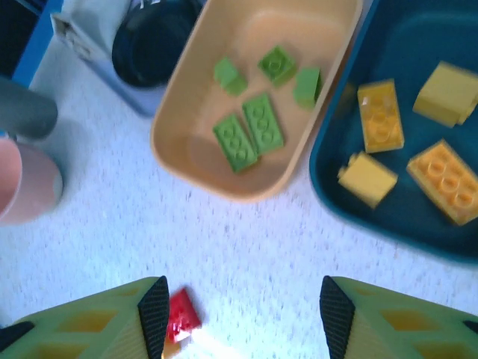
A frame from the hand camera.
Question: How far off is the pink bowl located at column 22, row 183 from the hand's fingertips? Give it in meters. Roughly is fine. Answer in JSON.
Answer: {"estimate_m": 0.38}

